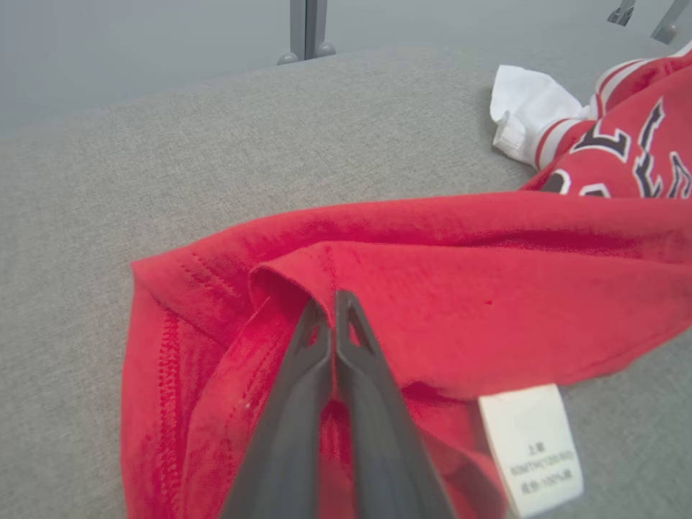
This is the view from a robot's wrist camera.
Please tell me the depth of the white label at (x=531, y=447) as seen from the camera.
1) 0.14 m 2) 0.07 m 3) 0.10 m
3
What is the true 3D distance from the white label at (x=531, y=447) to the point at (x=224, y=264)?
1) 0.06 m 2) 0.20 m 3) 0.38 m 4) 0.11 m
4
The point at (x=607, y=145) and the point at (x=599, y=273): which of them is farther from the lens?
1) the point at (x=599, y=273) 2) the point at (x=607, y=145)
2
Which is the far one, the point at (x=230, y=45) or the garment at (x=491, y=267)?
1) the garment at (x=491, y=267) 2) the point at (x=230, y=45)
2
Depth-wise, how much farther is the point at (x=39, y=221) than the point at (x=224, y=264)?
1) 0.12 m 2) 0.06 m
2
